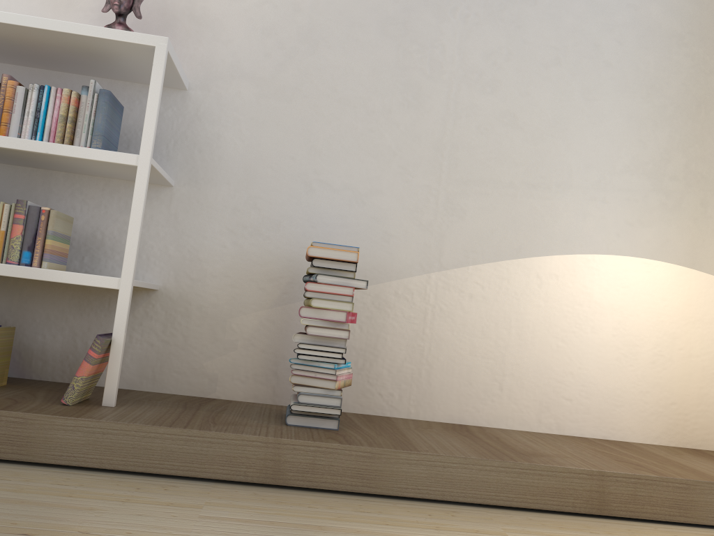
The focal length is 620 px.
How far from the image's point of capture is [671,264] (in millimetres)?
2976

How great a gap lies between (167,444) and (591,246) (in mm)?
2081

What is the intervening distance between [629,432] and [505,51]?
190cm

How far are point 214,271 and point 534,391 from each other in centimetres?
156

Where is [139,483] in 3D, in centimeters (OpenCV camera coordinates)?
(-67, 67, 192)

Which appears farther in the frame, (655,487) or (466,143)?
(466,143)

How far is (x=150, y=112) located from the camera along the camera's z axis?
2.32m

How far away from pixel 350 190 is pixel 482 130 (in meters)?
0.70

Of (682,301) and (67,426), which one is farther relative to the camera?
(682,301)

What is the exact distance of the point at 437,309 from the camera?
2.85 m

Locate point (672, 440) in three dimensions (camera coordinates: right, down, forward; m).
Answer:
(1.49, 0.81, 2.92)

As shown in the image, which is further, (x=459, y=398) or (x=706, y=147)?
(x=706, y=147)

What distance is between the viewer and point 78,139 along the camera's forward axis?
2374 millimetres

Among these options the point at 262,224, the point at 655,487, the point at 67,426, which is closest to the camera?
the point at 67,426

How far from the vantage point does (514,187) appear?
292 cm

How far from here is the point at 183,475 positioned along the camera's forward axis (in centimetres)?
200

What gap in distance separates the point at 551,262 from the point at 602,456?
91 centimetres

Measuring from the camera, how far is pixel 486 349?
286 centimetres

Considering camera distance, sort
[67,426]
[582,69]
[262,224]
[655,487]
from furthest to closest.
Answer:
[582,69]
[262,224]
[655,487]
[67,426]

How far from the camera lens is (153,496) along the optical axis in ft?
5.93

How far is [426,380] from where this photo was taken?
9.25 feet

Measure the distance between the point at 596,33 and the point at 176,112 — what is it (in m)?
2.04

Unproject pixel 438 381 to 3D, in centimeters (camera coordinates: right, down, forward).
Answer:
(37, 52, 282)
